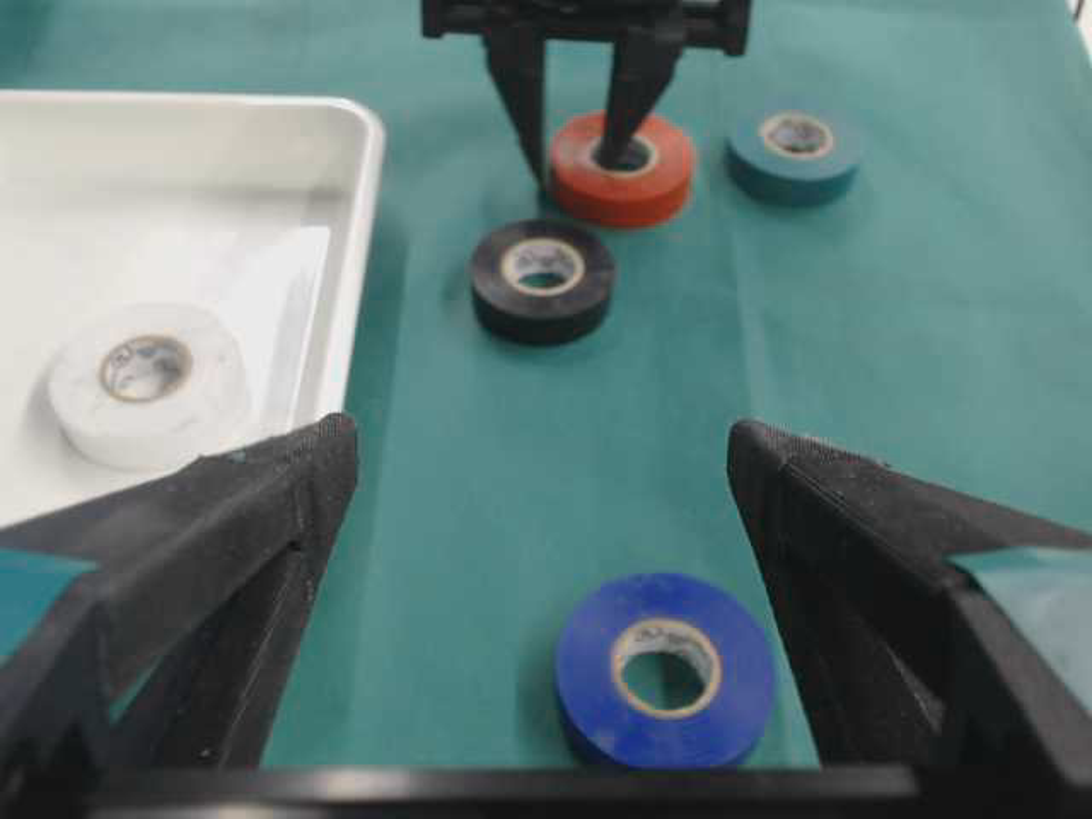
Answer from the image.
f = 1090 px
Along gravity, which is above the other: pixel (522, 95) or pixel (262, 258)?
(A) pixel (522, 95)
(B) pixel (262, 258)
(A)
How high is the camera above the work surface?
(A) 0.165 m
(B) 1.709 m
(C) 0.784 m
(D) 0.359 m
(D)
